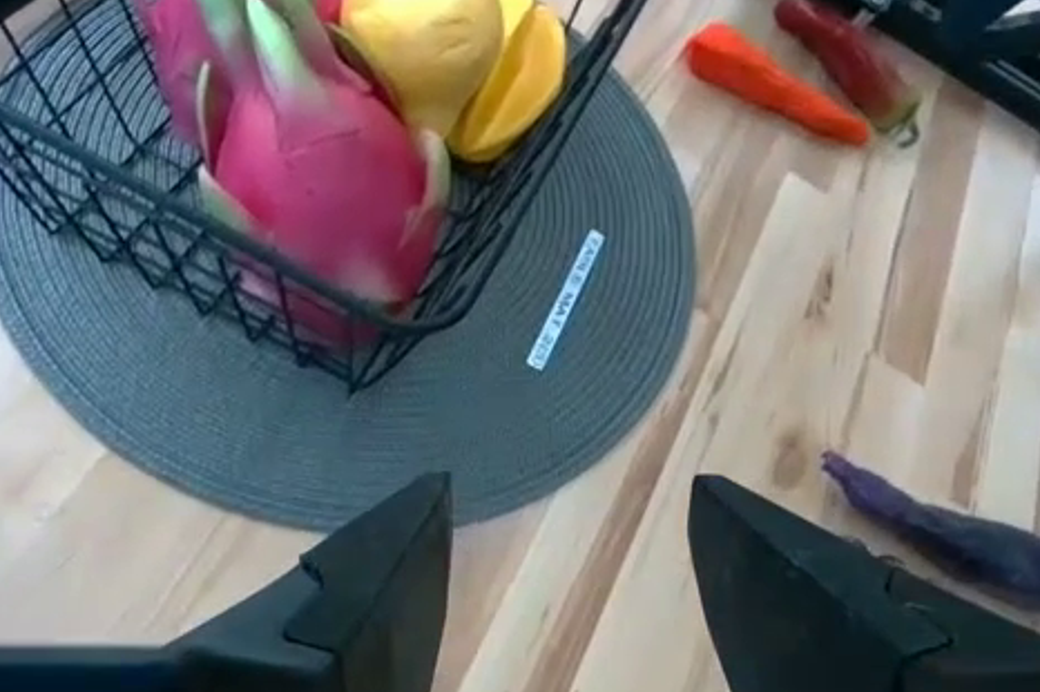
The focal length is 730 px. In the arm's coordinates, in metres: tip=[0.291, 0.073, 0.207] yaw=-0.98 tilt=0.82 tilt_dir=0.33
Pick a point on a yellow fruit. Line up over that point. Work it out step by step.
Yellow fruit: pixel (420, 21)
Spot straight below the gripper: (404, 646)
Error right in the image: about -0.022 m, after correcting for the viewing angle (in raw pixels, the point is right of the landing spot)
Error up in the image: about 0.238 m
Image right, in the arm's axes = (cos(yaw), sin(yaw)) = (cos(-0.98), sin(-0.98)) = (0.557, -0.830)
Image up, in the arm's axes = (-sin(yaw), cos(yaw)) = (0.830, 0.557)
Move = error right * image right + error up * image up = -0.022 * (0.557, -0.830) + 0.238 * (0.830, 0.557) = (0.185, 0.151) m
Target = tip + move = (0.291, 0.073) + (0.185, 0.151) = (0.476, 0.224) m
Distance to move = sqrt(0.185^2 + 0.151^2) = 0.239 m
Lined up already (within 0.02 m)? 0.239 >= 0.02, so no
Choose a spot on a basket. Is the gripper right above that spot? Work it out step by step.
Basket: pixel (83, 197)
Spot straight below the gripper: (404, 646)
Error right in the image: about -0.164 m
Error up in the image: about 0.192 m
Image right, in the arm's axes = (cos(yaw), sin(yaw)) = (cos(-0.98), sin(-0.98)) = (0.557, -0.830)
Image up, in the arm's axes = (-sin(yaw), cos(yaw)) = (0.830, 0.557)
Move = error right * image right + error up * image up = -0.164 * (0.557, -0.830) + 0.192 * (0.830, 0.557) = (0.068, 0.243) m
Target = tip + move = (0.291, 0.073) + (0.068, 0.243) = (0.359, 0.316) m
Distance to move = sqrt(0.068^2 + 0.243^2) = 0.252 m
Lined up (within 0.02 m)? 0.252 >= 0.02, so no
